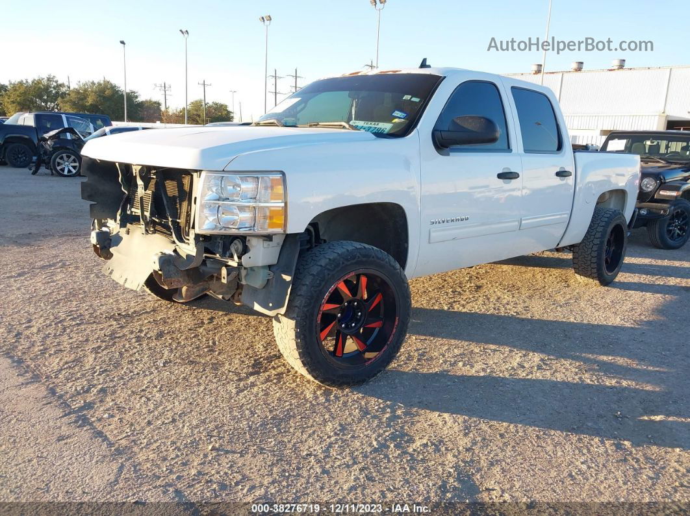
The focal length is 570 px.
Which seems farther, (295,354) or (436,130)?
(436,130)

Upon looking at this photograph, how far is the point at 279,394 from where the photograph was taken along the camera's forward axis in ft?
10.9

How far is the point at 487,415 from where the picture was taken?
3.17m

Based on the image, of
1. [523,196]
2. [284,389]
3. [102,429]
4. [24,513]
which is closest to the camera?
[24,513]

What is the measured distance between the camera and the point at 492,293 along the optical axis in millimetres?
5562

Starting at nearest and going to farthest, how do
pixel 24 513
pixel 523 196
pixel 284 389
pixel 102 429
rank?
pixel 24 513, pixel 102 429, pixel 284 389, pixel 523 196

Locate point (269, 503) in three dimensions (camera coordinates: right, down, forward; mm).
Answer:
(-311, 1018, 2375)

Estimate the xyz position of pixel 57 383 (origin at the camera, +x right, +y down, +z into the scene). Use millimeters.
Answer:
(-1675, 731, 3338)

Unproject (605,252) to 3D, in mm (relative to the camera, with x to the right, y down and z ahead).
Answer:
(2718, -54, 5984)

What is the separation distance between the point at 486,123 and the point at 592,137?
146 feet

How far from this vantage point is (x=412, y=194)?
12.2 ft

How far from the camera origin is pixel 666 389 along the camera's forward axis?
3566 millimetres

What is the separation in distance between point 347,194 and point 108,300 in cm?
266

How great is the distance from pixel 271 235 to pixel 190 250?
47 cm

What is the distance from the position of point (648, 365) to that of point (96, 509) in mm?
3506

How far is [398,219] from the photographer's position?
12.4ft

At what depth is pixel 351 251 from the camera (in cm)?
328

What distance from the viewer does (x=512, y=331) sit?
4508 mm

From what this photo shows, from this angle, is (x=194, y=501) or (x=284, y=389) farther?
(x=284, y=389)

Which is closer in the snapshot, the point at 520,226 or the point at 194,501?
the point at 194,501

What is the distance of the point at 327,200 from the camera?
10.5 feet

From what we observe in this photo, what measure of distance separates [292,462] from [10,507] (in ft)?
3.78

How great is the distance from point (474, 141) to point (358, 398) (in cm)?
186
